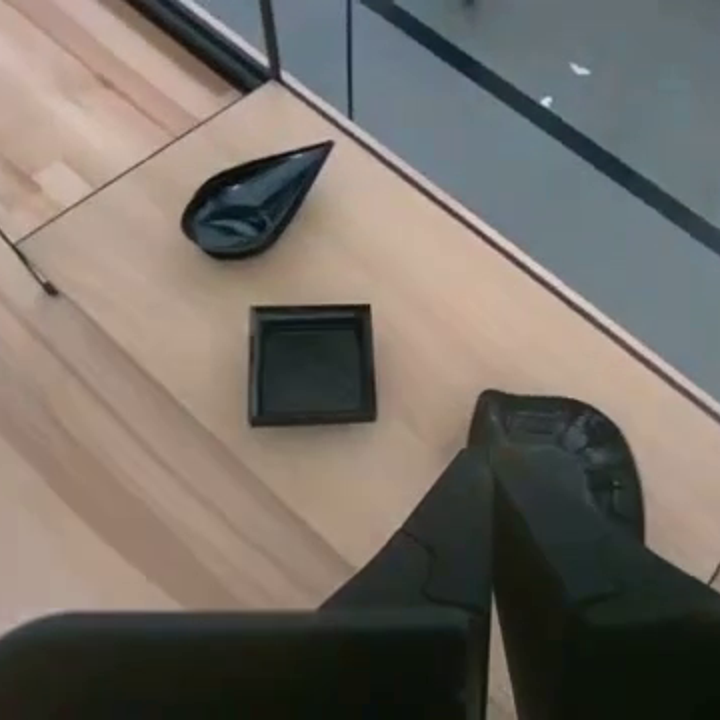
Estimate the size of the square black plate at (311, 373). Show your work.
Actual size ≈ 6.2 cm
Edges: (251, 366), (373, 364)
Size in pixels = √((373 - 251)² + (366 - 364)²) = 122 px
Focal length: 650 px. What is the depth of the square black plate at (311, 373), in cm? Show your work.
Depth = focal length × actual size / size in pixels = 650 × 6.2 / 122 = 33.0 cm
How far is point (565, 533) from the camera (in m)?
0.074
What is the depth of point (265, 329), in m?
0.339
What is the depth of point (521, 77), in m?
1.733
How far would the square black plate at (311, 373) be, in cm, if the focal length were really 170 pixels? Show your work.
Depth = focal length × actual size / size in pixels = 170 × 6.2 / 122 = 8.6 cm
